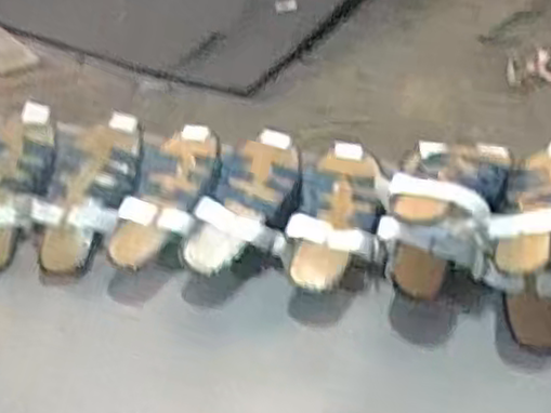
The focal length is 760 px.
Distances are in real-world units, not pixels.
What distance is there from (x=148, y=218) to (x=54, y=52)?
0.570 meters

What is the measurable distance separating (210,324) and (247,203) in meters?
0.150

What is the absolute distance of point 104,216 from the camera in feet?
2.968

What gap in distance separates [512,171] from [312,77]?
403 mm

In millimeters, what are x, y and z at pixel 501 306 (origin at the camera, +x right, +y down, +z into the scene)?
(237, 105, 805)

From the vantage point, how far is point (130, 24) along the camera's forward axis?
1348mm

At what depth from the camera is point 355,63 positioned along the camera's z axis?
46.73 inches

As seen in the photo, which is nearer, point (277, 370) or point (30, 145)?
point (277, 370)

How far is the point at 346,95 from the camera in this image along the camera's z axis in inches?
44.88

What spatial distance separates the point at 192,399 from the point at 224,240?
0.188 metres

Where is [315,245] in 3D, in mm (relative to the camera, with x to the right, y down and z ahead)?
(43, 42, 814)

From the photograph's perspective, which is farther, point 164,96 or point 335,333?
point 164,96

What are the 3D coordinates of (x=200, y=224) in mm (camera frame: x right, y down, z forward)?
(-86, 20, 864)

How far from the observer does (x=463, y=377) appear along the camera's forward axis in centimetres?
74.0

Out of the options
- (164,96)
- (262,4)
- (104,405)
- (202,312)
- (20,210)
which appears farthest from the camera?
(262,4)

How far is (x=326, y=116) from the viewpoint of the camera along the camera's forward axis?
110.7 centimetres

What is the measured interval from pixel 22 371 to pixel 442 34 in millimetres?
828

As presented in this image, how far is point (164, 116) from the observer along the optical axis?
1.090m

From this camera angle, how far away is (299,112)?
111.0 centimetres

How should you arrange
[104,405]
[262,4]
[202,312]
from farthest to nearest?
1. [262,4]
2. [202,312]
3. [104,405]

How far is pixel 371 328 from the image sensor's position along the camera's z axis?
31.30 inches

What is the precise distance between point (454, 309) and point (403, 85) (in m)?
0.447
